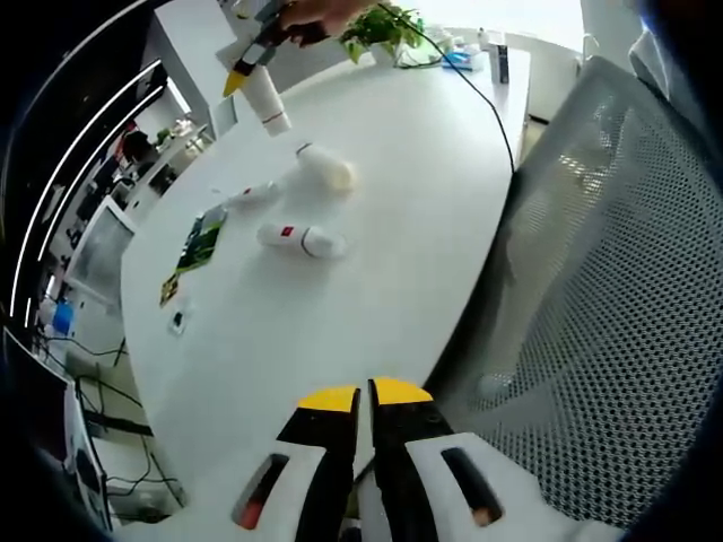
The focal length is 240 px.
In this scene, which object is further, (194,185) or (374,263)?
(194,185)

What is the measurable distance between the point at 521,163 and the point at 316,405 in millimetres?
369

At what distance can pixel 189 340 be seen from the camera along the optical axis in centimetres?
27.0

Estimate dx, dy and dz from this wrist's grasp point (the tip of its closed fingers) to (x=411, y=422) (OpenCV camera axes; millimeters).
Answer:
(19, 4, -51)

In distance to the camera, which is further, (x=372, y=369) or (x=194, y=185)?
(x=194, y=185)

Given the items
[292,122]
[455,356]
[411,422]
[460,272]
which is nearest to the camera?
[411,422]

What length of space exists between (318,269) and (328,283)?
2.5cm

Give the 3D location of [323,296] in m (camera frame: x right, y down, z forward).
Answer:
(-0.044, 0.026, 0.246)

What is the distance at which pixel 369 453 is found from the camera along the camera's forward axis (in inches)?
6.22

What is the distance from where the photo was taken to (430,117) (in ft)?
1.27

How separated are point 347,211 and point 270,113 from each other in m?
0.21

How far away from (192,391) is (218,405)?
60 millimetres

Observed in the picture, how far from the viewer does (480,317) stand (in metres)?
0.20

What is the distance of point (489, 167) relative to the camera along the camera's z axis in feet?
0.92

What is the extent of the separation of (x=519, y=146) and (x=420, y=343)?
0.35 meters

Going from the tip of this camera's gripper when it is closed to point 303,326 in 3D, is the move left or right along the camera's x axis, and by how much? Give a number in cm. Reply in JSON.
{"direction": "left", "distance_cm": 6.1}

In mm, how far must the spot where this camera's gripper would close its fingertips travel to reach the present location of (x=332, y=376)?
93

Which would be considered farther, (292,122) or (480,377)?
(292,122)

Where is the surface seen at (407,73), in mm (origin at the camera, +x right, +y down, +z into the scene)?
(141, -674, 606)

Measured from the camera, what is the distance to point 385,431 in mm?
69

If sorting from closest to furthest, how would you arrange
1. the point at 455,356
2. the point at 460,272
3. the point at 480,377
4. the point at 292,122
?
the point at 480,377 < the point at 455,356 < the point at 460,272 < the point at 292,122

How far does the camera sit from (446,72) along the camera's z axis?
1.815ft

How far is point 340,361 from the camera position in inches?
8.12

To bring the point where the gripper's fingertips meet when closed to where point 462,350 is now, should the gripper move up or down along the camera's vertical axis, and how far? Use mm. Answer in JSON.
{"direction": "down", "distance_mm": 20}

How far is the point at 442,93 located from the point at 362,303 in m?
0.55

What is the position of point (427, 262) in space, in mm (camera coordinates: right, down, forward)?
(61, -8, 234)

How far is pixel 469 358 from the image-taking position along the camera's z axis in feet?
0.61
